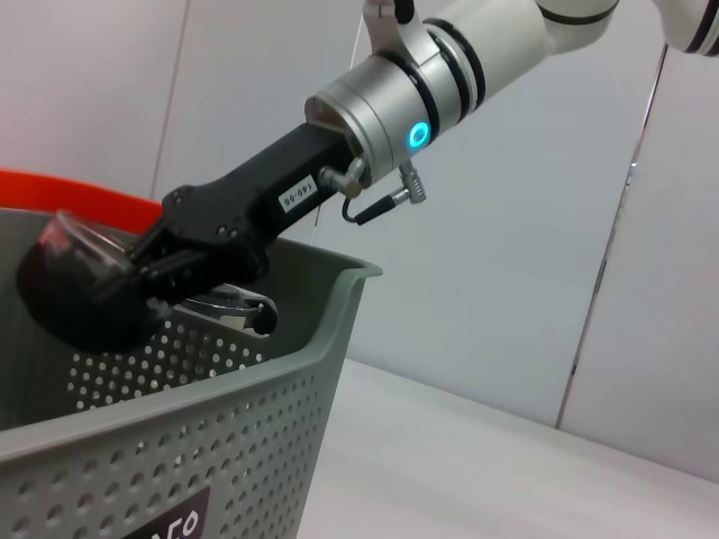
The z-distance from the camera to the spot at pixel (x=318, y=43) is 832 mm.
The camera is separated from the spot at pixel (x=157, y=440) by 212 mm.
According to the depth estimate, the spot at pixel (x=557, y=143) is 838 mm from the camera.
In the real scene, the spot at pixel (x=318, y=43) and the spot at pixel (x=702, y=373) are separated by 590 mm, point to point.
